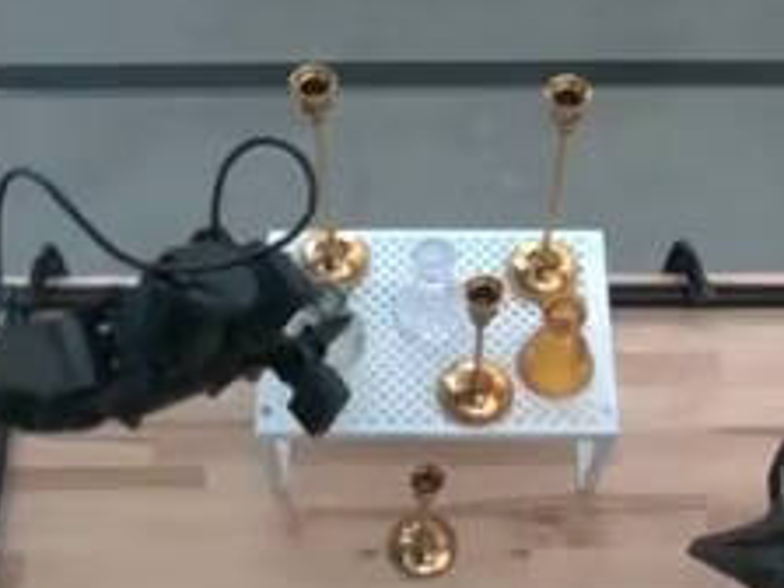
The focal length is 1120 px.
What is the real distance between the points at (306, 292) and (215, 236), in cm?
10.7
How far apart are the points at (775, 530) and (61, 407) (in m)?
0.55
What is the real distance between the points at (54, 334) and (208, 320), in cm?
10.9
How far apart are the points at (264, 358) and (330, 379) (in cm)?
5.7
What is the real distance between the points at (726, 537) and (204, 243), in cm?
47.6
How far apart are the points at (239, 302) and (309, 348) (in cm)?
7.0
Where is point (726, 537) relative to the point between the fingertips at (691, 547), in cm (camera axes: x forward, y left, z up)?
-0.7, -2.6, 0.9
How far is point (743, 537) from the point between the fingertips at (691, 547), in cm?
4.2
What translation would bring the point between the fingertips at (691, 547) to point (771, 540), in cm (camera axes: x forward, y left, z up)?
-0.7, -6.3, 0.6
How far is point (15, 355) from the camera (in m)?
0.75
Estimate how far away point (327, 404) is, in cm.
84.5
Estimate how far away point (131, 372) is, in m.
0.77
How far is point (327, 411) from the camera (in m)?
0.85
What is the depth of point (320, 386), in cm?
84.7
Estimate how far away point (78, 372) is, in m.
0.75
